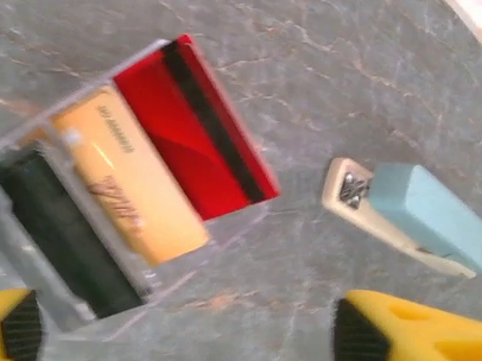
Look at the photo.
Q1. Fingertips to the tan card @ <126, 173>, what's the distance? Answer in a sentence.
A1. I estimate 0.130 m.

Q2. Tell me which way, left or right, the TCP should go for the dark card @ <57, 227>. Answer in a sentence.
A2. It's left for the dark card @ <57, 227>.

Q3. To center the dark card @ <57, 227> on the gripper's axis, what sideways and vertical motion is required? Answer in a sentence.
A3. Move 0.059 m to the left and 0.057 m down.

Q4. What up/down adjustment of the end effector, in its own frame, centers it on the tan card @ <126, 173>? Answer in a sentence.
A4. In gripper coordinates, the vertical correction needed to align with the tan card @ <126, 173> is 0.038 m down.

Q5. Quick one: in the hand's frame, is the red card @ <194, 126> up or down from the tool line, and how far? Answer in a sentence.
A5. The up/down move of the end effector in its own frame that lines it up with the red card @ <194, 126> is 0.021 m down.

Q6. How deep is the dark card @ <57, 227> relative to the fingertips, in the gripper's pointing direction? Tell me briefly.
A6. 0.103 m along the approach axis.

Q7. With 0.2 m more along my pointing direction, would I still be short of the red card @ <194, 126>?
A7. no

